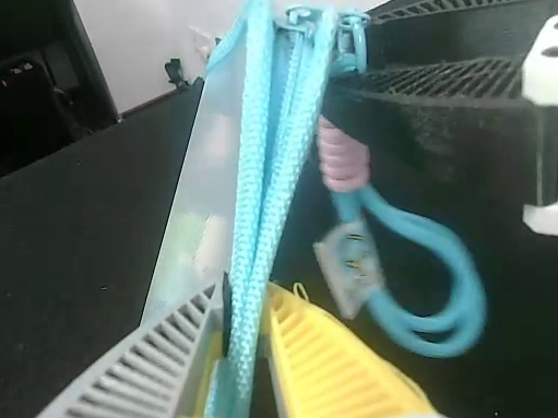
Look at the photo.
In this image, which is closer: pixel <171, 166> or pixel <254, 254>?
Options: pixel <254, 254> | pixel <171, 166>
pixel <254, 254>
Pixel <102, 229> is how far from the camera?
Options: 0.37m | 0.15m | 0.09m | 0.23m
0.37m
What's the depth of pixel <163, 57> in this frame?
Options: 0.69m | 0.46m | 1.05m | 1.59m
1.59m
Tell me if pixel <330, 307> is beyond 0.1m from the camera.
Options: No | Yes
Yes
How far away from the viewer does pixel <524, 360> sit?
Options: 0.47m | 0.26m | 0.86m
0.26m
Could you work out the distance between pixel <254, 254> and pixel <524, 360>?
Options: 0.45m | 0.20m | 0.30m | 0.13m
0.20m
